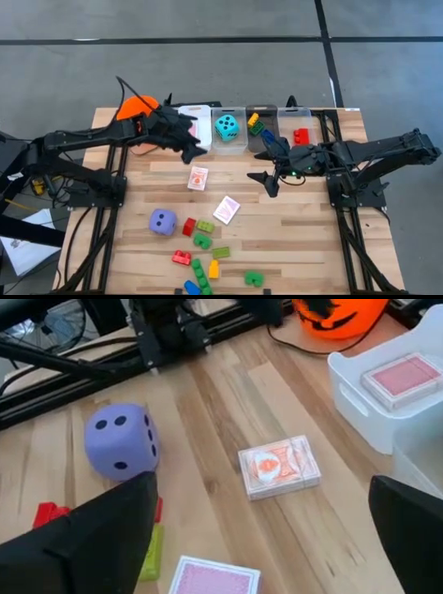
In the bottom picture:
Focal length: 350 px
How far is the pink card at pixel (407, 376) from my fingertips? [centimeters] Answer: Around 44.8 cm, I'd say.
